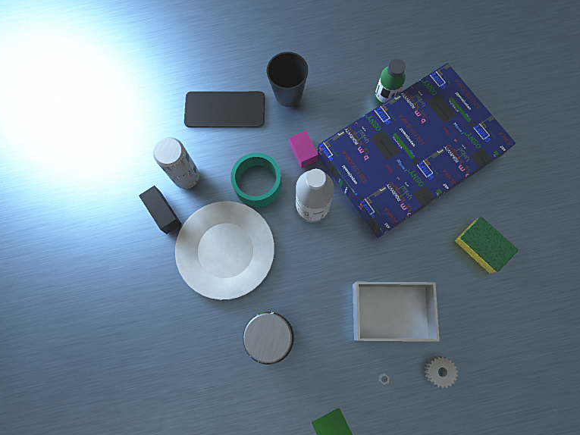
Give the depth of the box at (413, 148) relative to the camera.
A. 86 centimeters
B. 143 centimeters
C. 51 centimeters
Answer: A
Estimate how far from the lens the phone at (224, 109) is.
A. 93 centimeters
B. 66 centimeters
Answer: A
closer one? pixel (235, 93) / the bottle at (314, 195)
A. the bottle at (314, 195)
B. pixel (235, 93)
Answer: A
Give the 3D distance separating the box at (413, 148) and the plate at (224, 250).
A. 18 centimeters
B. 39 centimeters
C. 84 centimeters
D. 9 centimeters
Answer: B
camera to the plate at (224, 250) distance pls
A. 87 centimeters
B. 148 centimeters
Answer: A
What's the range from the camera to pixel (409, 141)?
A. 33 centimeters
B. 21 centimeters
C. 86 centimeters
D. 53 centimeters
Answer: C
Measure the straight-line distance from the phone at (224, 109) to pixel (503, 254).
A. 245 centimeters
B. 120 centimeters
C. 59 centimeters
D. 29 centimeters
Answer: C
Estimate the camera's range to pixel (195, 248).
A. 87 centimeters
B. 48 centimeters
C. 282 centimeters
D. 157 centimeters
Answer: A
